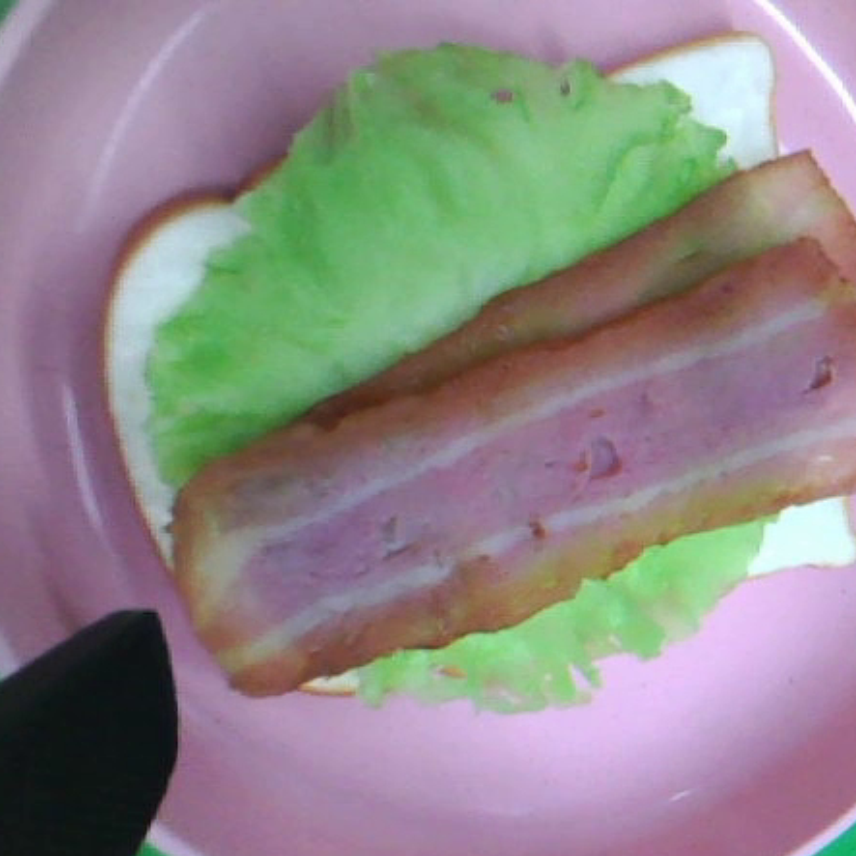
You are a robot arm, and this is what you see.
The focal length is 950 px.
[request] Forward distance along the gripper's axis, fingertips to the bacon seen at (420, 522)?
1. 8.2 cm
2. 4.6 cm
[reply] 2.
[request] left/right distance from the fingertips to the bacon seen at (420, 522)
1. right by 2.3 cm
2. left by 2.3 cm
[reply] 2.
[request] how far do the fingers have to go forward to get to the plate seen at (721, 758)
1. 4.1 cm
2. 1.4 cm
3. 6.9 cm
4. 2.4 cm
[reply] 3.
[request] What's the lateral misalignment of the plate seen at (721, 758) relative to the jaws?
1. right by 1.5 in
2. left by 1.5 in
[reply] 1.
